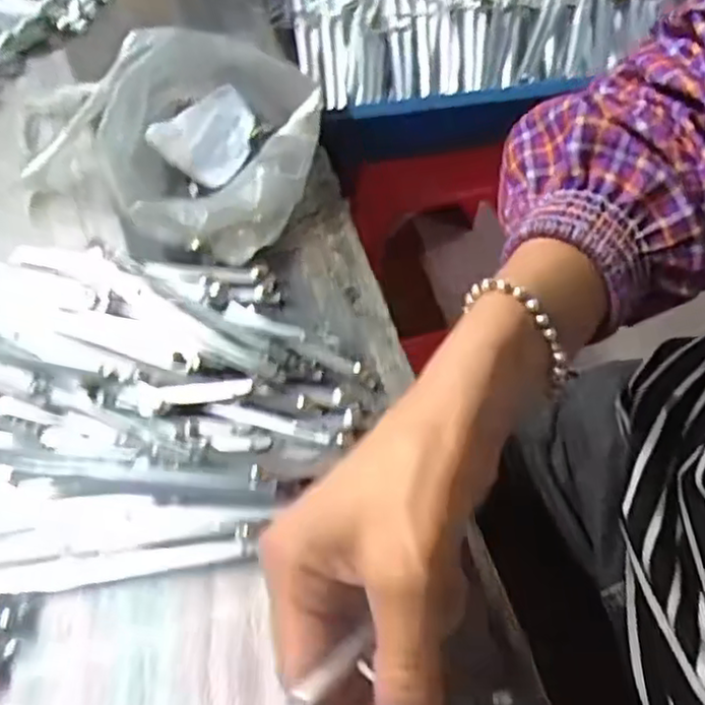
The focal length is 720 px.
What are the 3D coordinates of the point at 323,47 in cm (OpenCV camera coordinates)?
(-2.4, -25.6, 60.3)

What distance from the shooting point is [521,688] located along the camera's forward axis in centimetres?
29.9

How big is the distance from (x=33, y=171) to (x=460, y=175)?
0.42m

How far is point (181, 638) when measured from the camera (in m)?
0.30

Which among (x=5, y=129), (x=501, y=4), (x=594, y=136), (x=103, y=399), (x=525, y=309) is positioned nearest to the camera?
(x=525, y=309)

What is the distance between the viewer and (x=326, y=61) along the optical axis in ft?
2.01

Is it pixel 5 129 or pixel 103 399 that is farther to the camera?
pixel 5 129

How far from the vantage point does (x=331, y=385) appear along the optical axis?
36.4cm

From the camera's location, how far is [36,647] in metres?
0.30

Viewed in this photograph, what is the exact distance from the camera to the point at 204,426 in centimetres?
33.8

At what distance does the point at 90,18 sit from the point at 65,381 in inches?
11.46

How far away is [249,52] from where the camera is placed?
1.290ft

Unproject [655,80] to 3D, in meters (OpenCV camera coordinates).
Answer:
(0.129, -0.115, 0.305)

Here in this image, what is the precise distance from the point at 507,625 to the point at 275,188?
9.82 inches

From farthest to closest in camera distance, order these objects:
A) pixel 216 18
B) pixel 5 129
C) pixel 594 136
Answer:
pixel 216 18 → pixel 5 129 → pixel 594 136

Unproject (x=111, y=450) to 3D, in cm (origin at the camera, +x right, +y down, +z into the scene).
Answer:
(-10.9, 4.4, 32.5)

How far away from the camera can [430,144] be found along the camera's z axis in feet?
2.06

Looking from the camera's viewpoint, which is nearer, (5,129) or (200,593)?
(200,593)

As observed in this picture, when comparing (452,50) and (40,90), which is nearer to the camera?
(40,90)

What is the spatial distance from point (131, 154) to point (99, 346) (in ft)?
0.38

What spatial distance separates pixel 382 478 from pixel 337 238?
211mm

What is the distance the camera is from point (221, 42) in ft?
1.28

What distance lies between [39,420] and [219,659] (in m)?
0.14
